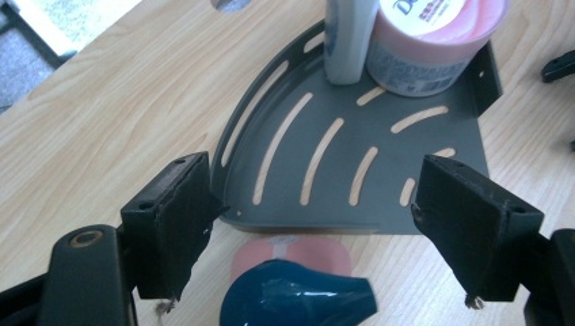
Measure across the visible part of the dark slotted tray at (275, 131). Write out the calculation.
True size ≈ 21.3 cm
Edges: (231, 119), (483, 153)
Apparent size = √((483 - 231)² + (153 - 119)²) = 254 px
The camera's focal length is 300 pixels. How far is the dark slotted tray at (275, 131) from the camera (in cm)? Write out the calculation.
Distance = focal length × true size / apparent size = 300 × 21.3 / 254 = 25.2 cm
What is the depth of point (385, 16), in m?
0.217
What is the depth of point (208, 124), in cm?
28.1
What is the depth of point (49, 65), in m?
1.125
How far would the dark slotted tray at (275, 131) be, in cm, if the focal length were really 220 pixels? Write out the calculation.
Distance = focal length × true size / apparent size = 220 × 21.3 / 254 = 18.4 cm
